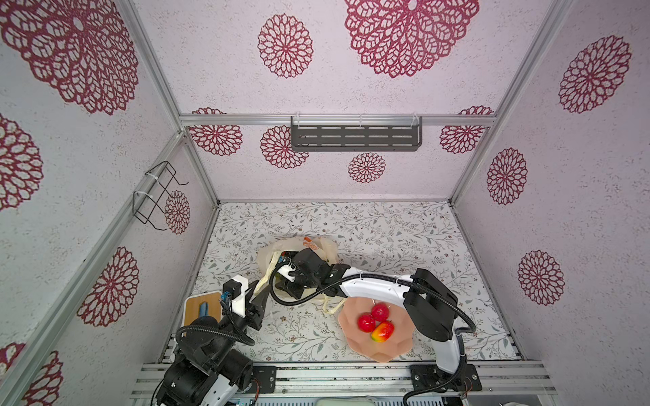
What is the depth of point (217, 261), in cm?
102.2
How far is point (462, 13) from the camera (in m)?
0.718
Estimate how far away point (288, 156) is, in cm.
109.3
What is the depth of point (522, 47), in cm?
78.4
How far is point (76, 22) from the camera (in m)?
0.561
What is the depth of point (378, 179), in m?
1.202
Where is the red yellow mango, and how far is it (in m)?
(383, 331), 0.803 m
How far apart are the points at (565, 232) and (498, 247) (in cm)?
28.4
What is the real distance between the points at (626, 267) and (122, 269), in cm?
125.6
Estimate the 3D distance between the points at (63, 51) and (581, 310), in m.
1.383
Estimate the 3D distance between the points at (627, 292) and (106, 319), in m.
1.255
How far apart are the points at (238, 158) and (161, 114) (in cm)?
30.5
